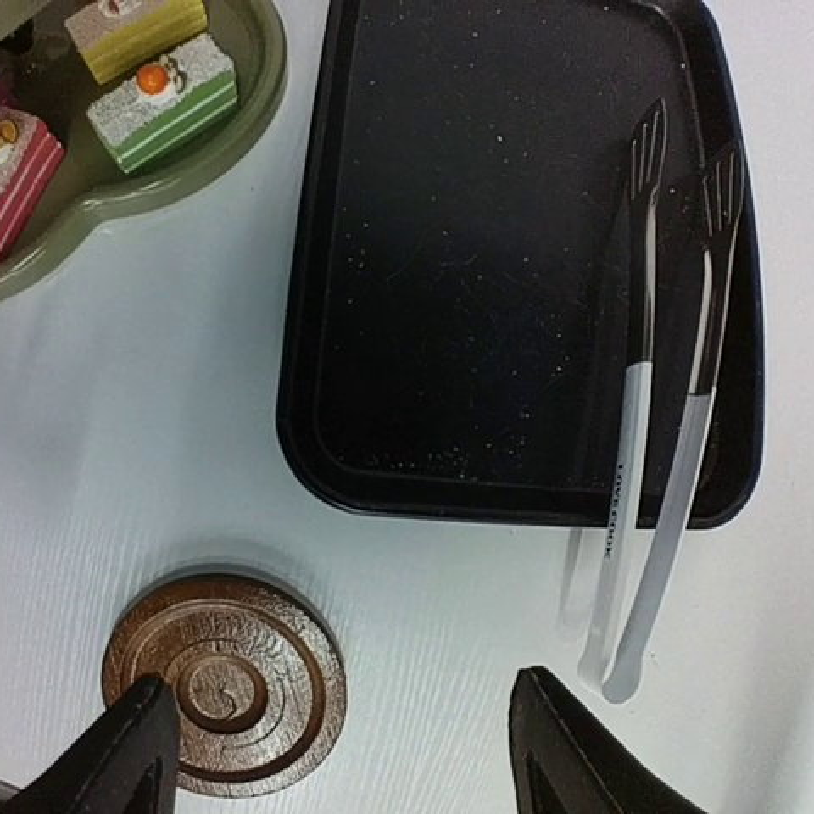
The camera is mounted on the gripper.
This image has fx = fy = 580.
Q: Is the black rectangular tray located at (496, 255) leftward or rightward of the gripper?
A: right
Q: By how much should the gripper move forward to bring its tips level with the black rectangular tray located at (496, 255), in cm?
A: about 20.6 centimetres
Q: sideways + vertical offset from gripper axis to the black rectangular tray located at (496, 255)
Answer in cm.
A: right: 7.3 centimetres, up: 3.6 centimetres
